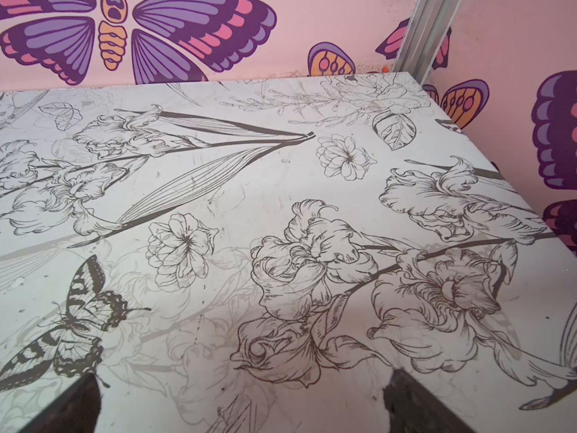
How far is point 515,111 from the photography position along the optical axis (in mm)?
332

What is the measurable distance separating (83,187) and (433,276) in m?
0.29

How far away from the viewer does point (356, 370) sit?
0.585 feet

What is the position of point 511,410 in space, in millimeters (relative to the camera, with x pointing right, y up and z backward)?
(119, -99, -178)

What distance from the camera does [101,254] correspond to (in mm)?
200

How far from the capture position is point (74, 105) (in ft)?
1.03

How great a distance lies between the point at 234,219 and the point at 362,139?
6.66 inches

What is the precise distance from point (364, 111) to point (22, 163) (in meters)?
0.37

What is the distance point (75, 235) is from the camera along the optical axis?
20.6cm

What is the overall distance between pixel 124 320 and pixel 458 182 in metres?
0.30

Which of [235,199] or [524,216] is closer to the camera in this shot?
[235,199]

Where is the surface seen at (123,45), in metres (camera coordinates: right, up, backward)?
(-0.215, 0.207, -0.354)

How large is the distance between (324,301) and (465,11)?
375 millimetres

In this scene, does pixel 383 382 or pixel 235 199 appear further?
pixel 235 199

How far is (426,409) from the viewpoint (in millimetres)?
82

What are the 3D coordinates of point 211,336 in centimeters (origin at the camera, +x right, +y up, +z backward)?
(-4.9, -7.1, -17.7)

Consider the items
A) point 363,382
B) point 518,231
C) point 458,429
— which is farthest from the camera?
point 518,231

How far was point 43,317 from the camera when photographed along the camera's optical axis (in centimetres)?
16.6

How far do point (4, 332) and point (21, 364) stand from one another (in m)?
0.03

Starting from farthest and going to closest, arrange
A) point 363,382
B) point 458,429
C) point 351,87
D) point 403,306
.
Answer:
point 351,87, point 403,306, point 363,382, point 458,429

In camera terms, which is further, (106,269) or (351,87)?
(351,87)

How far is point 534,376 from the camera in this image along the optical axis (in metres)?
0.19

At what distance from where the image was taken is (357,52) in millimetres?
438
